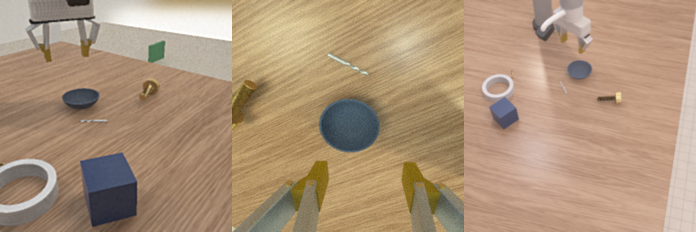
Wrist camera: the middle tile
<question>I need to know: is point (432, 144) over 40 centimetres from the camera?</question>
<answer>no</answer>
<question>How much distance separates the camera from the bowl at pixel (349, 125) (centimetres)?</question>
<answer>25.1</answer>
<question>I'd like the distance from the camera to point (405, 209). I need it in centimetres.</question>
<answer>32.1</answer>
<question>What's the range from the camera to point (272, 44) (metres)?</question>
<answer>0.219</answer>
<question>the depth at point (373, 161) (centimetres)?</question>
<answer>27.9</answer>
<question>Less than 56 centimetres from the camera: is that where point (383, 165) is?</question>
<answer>yes</answer>
